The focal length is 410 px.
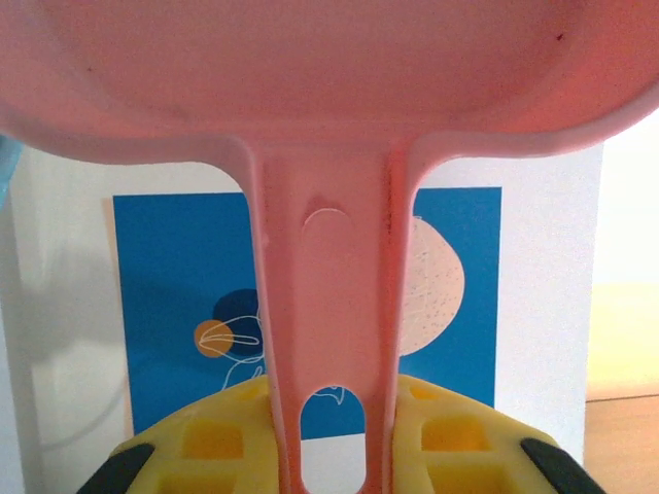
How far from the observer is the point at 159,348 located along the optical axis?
63.0cm

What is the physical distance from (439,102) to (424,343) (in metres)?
0.644

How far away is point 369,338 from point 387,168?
0.099 feet

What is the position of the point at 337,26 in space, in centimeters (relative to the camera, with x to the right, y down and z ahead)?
(0.2, -5.0, 9.1)

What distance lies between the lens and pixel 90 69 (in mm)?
87

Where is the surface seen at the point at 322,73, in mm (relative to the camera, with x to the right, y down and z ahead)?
(-2, -40, 92)

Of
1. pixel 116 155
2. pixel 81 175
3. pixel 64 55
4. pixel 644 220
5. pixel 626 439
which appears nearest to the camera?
pixel 116 155

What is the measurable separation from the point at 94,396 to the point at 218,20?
69.8 cm

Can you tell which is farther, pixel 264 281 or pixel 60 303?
pixel 60 303

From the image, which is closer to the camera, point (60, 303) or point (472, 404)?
point (472, 404)

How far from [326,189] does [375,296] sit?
21 millimetres

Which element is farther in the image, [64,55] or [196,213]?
[196,213]

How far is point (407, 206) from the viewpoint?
0.065m

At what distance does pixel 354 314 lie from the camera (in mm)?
72

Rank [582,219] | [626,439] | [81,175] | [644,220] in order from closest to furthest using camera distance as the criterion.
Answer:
1. [81,175]
2. [582,219]
3. [644,220]
4. [626,439]

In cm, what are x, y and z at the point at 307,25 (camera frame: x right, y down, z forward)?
(-0.5, -5.0, 9.0)

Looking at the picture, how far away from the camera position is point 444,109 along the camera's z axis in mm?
96

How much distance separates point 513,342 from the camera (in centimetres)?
71.5

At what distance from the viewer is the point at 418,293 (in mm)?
679

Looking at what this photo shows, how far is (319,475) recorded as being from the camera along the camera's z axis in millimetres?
694

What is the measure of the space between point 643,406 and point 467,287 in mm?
952

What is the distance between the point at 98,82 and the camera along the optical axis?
0.087m

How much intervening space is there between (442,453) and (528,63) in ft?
0.283
